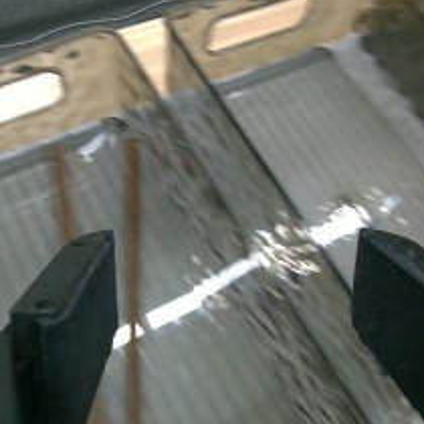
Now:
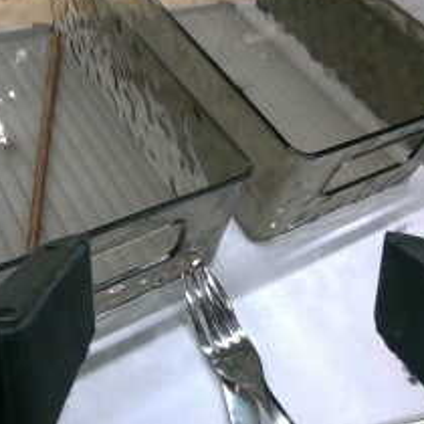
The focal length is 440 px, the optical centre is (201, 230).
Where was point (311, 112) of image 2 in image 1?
out of view
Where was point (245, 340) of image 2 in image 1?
out of view
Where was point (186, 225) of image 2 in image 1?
out of view
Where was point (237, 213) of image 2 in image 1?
hidden
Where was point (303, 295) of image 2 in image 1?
out of view
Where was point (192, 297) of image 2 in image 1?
out of view
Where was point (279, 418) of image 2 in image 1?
out of view
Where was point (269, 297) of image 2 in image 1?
out of view
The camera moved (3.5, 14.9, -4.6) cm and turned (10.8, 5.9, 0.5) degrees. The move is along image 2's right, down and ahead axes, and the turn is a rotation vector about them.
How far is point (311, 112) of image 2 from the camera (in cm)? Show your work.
Same point in image 1: out of view, so can't triangulate
Depth ≈ 35.2 cm
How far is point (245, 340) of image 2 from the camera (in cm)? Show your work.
Same point in image 1: out of view, so can't triangulate
Depth ≈ 22.6 cm
